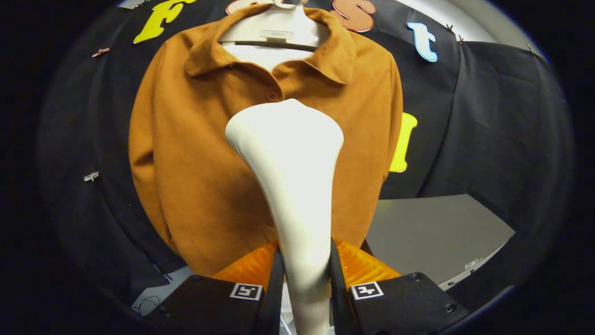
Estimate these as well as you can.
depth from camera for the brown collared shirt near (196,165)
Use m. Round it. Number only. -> 0.22
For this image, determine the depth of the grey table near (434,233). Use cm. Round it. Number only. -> 31
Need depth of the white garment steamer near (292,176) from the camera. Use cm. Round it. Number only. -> 11
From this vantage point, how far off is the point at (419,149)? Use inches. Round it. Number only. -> 32
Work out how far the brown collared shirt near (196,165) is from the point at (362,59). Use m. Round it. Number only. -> 0.29
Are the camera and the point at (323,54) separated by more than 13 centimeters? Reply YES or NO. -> YES
